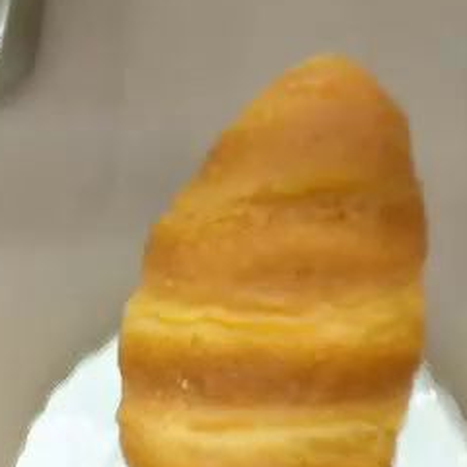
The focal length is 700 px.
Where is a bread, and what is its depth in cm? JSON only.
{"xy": [271, 322], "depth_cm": 10.4}
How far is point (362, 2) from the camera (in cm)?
29.3
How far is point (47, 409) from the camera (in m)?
0.305
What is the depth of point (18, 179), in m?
0.315
